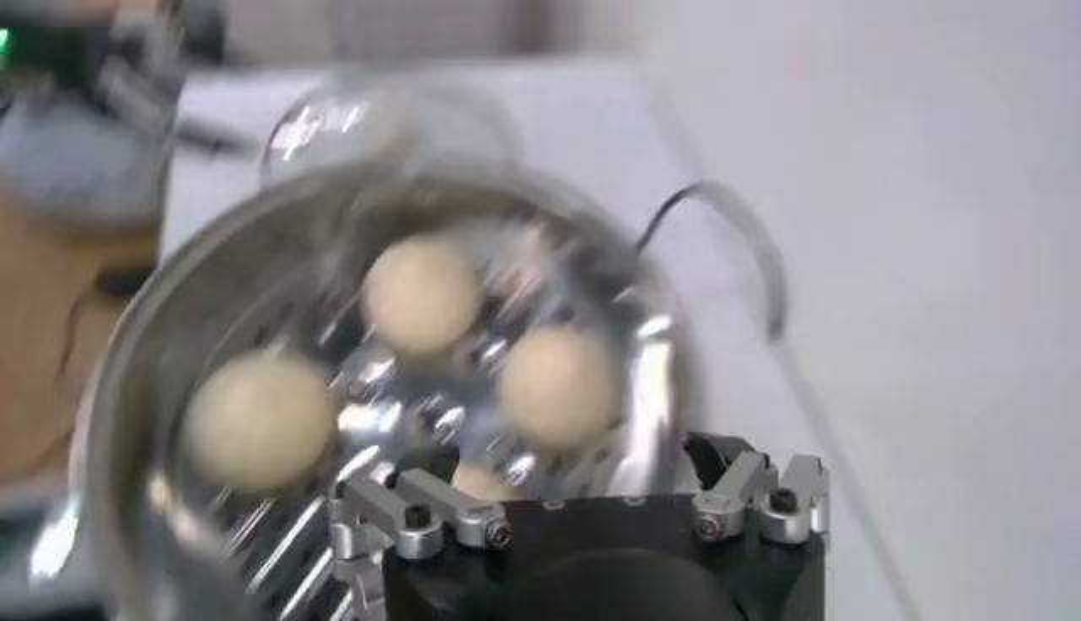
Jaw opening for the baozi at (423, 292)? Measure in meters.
0.076 m.
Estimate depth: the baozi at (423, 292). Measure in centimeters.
34.4 cm.
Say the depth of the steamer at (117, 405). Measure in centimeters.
26.4 cm.
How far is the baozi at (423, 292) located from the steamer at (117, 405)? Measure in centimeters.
16.3 cm.
